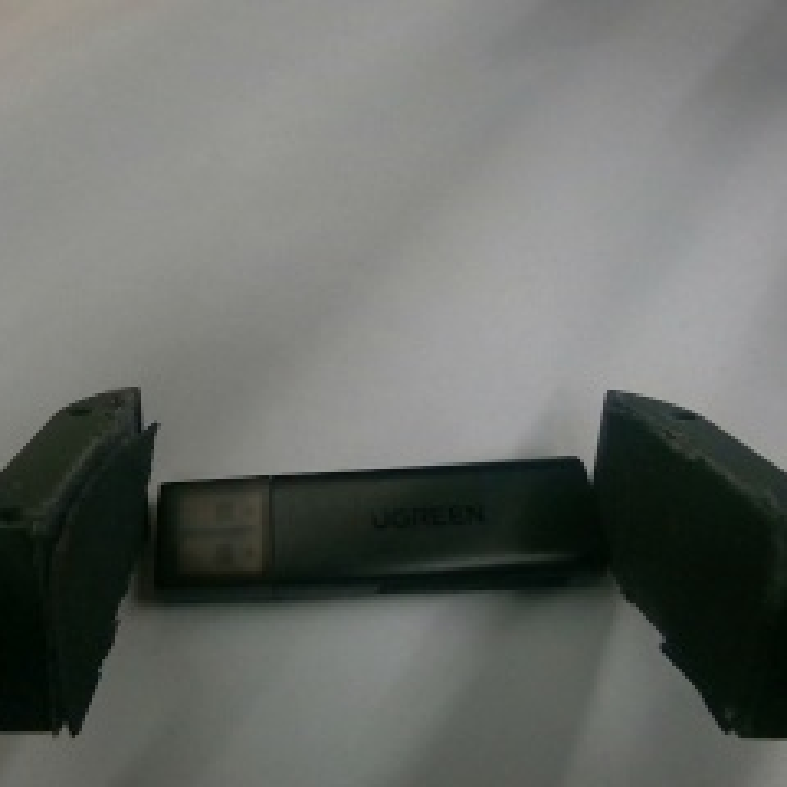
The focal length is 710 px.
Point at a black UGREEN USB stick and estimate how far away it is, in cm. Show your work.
Location: (464, 526)
Opposite edges: (160, 546), (595, 519)
Size in the image = sqrt((595 - 160)^2 + (546 - 519)^2) = 436 px
Actual size ≈ 5.9 cm
Distance = focal length * actual size / size in the image = 710 * 5.9 / 436 = 9.6 cm
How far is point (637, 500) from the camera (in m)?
0.082
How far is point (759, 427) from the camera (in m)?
0.118
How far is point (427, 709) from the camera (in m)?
0.097
